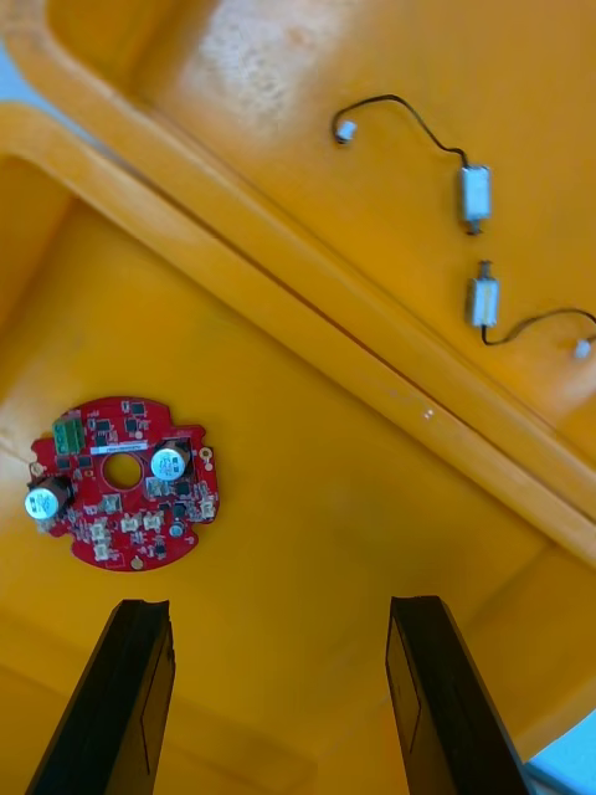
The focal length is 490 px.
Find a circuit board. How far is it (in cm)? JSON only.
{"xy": [123, 498], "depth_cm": 24.2}
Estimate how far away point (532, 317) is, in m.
0.231
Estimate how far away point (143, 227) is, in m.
0.152
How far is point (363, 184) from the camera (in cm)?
21.0
